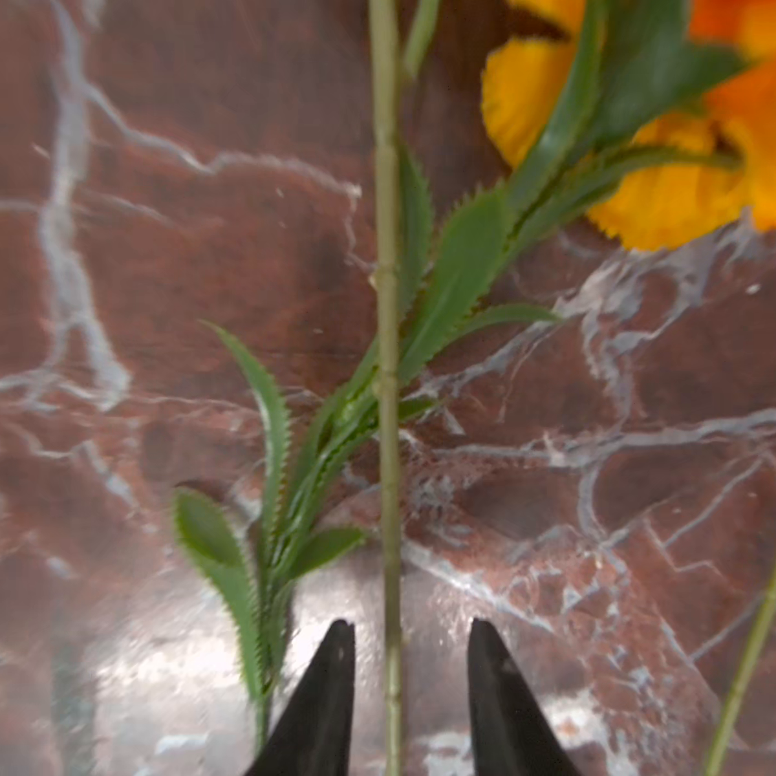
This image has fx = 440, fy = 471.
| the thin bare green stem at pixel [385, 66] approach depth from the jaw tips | 47 mm. |
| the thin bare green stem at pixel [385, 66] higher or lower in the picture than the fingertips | Higher. |
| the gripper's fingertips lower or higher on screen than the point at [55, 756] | Higher. |
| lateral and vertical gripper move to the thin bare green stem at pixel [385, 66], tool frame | Left 6 mm; up 104 mm. |
